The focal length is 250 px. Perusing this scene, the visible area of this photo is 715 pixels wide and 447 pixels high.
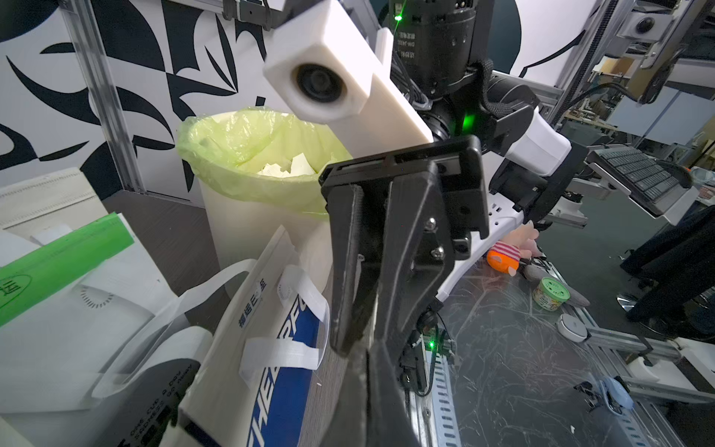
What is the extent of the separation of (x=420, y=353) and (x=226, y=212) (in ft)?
1.36

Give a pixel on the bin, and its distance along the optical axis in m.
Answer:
(252, 217), 0.340 m

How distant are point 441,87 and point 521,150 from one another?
201mm

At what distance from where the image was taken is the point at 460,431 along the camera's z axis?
40.4 cm

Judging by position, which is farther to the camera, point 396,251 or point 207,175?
point 207,175

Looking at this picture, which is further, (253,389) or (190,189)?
(190,189)

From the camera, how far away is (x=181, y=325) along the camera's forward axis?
12.31 inches

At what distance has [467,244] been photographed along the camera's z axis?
6.34 inches

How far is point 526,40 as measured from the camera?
0.51 metres

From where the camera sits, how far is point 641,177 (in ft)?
1.58

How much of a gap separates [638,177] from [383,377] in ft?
2.14

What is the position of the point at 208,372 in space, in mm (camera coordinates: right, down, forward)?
(-111, 105, 178)

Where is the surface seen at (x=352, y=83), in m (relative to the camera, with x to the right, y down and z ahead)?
(-0.005, -0.050, 0.101)

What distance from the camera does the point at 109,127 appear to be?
62.4cm

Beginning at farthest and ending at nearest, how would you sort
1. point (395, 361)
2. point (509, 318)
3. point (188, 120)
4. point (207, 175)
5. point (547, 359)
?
point (509, 318)
point (547, 359)
point (188, 120)
point (207, 175)
point (395, 361)

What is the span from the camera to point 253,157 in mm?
498

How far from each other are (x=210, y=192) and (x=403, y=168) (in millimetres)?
314

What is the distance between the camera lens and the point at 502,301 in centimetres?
65.0
